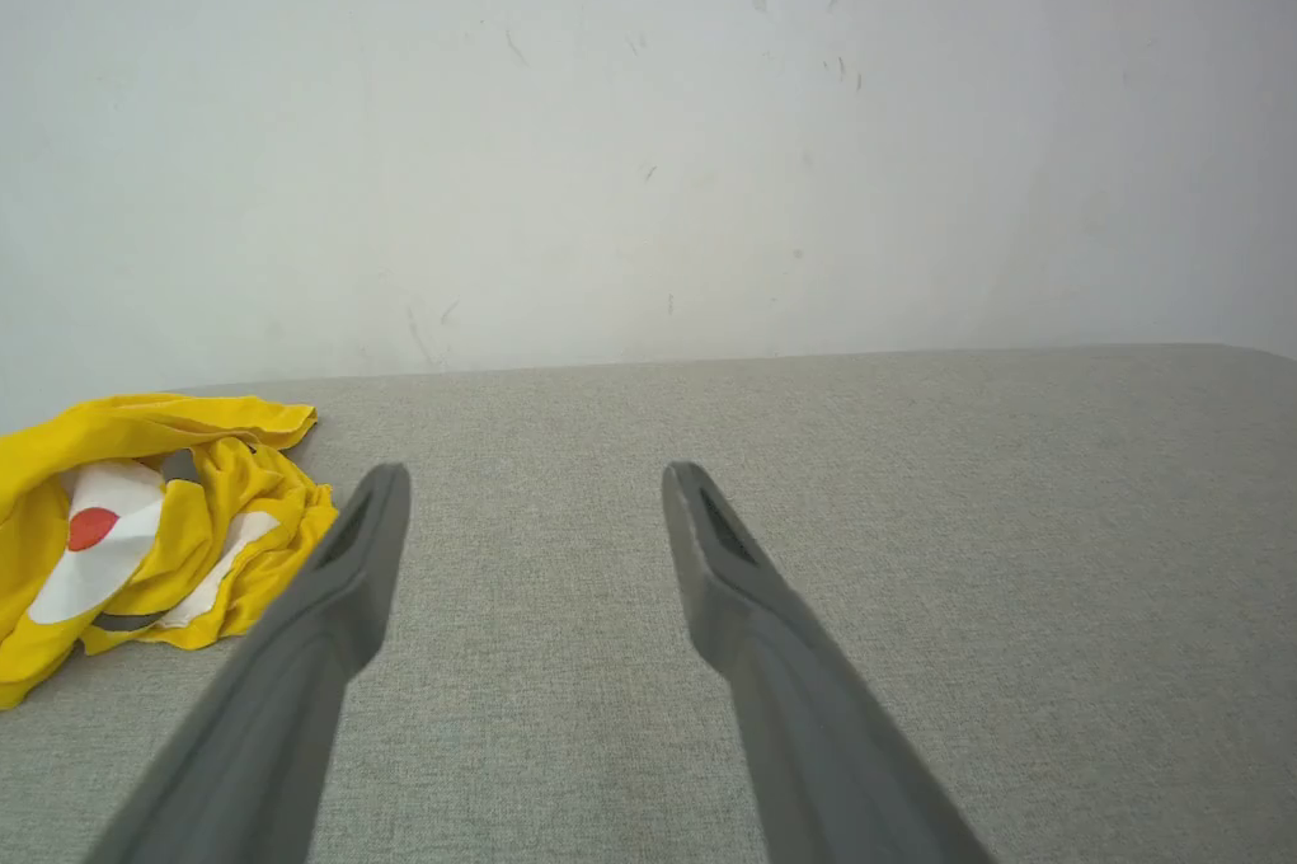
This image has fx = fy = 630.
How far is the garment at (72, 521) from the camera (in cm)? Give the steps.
Actual size ≈ 10.2 cm
Edge pixels: (41, 425), (112, 646)
Size in pixels = √((112 − 41)² + (646 − 425)²) = 232 px
Distance = focal length × actual size ÷ size in pixels = 630 × 10.2 ÷ 232 = 27.7 cm
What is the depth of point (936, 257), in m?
0.619
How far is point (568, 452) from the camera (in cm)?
38.1
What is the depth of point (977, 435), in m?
0.382
